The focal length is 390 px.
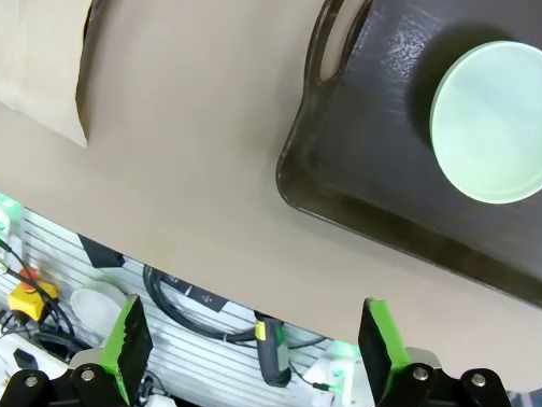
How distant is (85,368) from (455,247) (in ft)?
1.064

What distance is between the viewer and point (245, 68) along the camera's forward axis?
28.5 cm

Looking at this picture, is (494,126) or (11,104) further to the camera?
(11,104)

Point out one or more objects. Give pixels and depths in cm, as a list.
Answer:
- mint bowl [501, 122]: 22.7 cm

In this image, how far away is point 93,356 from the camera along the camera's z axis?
100 mm

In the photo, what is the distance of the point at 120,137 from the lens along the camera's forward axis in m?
0.331

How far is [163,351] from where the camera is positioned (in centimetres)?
72.9

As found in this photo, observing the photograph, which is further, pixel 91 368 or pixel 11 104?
pixel 11 104

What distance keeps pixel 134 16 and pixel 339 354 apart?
595 millimetres

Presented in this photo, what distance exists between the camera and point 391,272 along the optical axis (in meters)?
0.365

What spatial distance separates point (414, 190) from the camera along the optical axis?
314 mm

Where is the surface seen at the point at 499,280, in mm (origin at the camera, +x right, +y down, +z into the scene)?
(221, 74, 327)

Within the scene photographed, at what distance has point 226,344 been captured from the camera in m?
0.679

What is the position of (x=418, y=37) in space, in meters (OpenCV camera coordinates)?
(0.109, -0.119, 0.252)

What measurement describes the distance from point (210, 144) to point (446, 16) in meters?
0.215

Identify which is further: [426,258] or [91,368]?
[426,258]

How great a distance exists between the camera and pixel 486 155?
0.782 ft

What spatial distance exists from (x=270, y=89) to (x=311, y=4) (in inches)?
2.86
